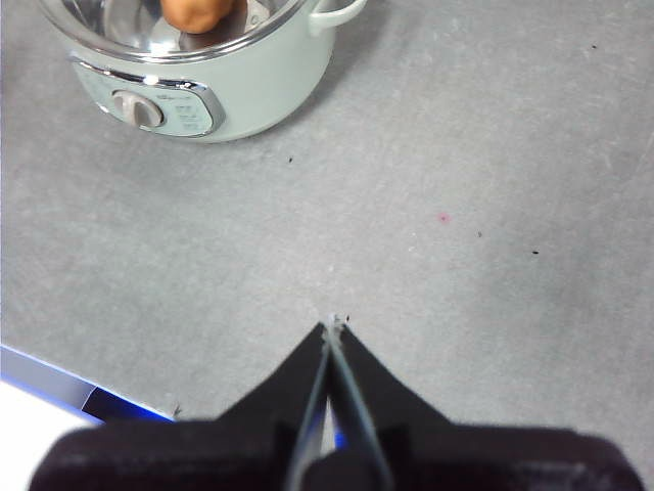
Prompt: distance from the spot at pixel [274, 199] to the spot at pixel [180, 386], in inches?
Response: 7.4in

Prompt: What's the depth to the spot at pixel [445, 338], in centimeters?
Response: 41.2cm

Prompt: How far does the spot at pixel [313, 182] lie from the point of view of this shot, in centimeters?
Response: 45.2cm

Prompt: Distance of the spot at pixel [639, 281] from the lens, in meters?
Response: 0.429m

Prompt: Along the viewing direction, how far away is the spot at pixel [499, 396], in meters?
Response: 0.399m

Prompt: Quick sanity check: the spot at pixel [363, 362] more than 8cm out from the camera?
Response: Yes

